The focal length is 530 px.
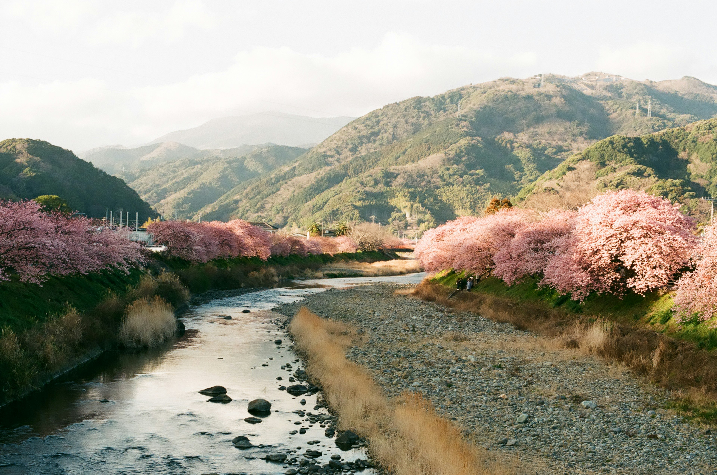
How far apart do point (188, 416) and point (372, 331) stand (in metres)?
17.8

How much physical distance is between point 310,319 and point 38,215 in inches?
681

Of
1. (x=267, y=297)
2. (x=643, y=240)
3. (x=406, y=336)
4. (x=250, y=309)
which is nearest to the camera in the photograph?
(x=643, y=240)

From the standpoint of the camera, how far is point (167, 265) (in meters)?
59.5

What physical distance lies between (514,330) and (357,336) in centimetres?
977

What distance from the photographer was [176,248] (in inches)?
2569

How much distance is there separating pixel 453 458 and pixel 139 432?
383 inches

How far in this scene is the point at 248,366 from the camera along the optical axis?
84.6 feet

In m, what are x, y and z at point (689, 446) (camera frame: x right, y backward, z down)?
(8.42, -13.62, 5.33)

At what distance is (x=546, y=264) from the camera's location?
37.5m

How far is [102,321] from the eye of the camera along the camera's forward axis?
94.3 ft

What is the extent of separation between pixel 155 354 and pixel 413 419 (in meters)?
17.3

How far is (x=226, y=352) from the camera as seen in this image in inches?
1131

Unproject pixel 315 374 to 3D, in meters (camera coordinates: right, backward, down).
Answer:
(-1.89, -23.42, 5.98)

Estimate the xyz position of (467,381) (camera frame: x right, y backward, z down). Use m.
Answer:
(4.28, -21.03, 5.66)

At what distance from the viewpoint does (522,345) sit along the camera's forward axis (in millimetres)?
27359

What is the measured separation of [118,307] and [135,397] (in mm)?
12211

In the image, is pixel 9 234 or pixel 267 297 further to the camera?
pixel 267 297

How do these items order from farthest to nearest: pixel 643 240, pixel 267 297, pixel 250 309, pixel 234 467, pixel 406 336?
pixel 267 297 → pixel 250 309 → pixel 406 336 → pixel 643 240 → pixel 234 467

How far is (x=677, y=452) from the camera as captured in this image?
43.8 ft

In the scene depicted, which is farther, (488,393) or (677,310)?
(677,310)

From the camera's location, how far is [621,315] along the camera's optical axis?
90.3 feet

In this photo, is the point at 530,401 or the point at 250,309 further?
the point at 250,309
